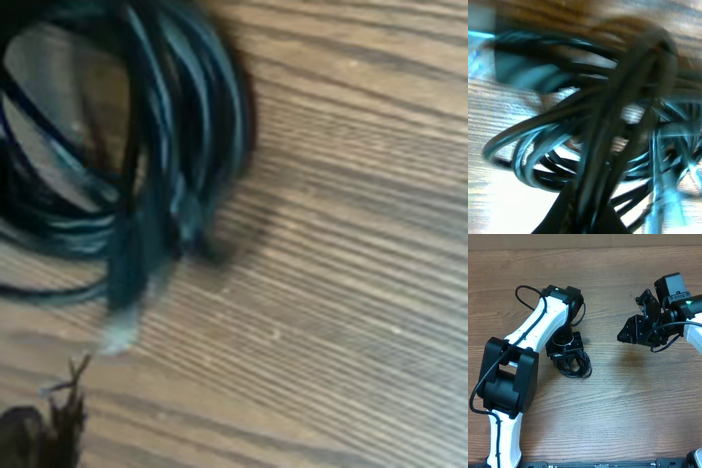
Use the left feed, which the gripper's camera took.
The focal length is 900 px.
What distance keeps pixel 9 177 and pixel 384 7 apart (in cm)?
13.7

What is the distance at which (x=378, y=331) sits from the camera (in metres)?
0.257

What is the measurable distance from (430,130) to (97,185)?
4.79 inches

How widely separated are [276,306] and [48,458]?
19.0 centimetres

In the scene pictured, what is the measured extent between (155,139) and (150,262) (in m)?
0.043

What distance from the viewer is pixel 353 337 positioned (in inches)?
10.36

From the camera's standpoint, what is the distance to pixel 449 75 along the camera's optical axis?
217 mm

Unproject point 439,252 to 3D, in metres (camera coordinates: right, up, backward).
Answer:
(0.055, -0.004, -0.237)

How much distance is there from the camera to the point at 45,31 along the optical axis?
11.81 inches

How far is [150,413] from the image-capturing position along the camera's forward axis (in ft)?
1.084

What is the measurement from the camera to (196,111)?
0.844 ft

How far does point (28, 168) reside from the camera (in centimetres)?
30.0

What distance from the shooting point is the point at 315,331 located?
27.1 centimetres

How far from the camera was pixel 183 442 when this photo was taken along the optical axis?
325 mm

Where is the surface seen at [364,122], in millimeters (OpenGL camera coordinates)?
(35, 30, -237)

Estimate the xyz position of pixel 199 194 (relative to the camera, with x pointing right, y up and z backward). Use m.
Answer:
(-0.010, 0.012, -0.265)
